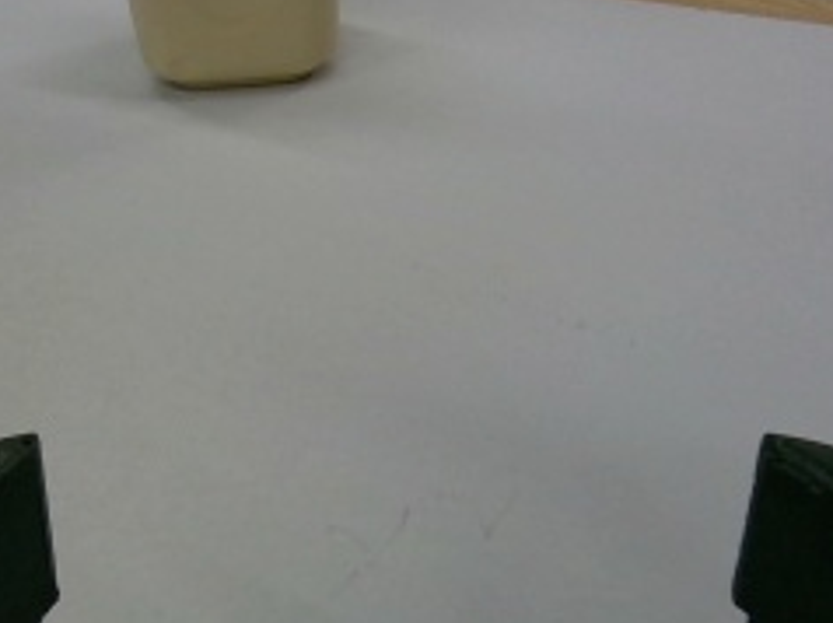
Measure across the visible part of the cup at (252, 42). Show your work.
True span ≈ 7.9 cm
Opposite edges: (138, 42), (337, 42)
Apparent span = 337 - 138 = 199 px
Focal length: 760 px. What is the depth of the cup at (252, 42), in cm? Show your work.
Depth = focal length * true span / apparent span = 760 * 7.9 / 199 = 30.2 cm
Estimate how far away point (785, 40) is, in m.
0.32
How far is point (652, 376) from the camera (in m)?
0.19
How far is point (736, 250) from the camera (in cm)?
22.6
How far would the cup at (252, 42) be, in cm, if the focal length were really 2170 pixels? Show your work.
Depth = focal length * true span / apparent span = 2170 * 7.9 / 199 = 86.1 cm
